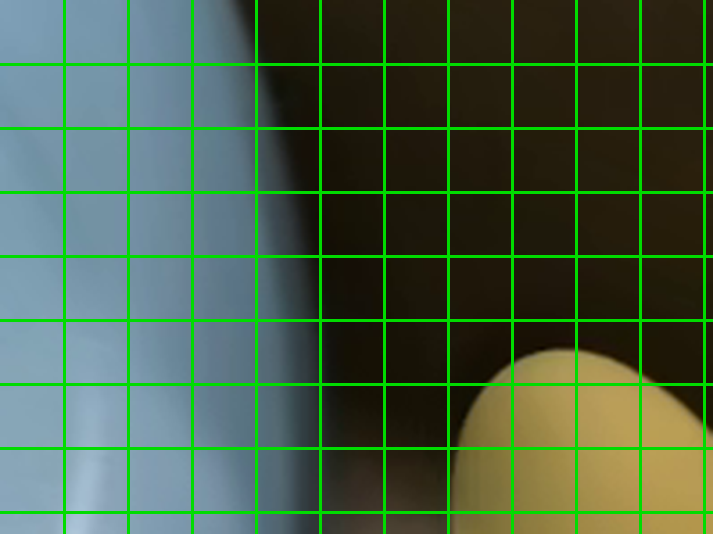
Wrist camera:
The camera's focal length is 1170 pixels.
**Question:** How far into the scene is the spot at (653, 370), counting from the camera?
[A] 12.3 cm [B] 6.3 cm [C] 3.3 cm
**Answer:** A

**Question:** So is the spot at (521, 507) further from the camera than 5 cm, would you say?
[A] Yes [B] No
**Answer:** A

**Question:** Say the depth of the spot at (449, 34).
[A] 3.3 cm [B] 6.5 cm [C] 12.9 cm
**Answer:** C

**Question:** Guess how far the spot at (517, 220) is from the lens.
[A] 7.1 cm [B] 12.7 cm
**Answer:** B

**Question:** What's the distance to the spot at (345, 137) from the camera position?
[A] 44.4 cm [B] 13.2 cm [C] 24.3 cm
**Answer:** B

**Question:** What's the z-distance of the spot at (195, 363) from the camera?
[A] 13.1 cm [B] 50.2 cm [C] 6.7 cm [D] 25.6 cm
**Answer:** A

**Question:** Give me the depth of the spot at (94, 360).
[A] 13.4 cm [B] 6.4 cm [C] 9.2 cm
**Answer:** A

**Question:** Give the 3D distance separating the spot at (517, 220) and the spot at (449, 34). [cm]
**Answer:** 2.2 cm

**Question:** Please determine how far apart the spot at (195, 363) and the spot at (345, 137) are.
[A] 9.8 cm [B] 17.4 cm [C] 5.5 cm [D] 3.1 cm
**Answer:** D

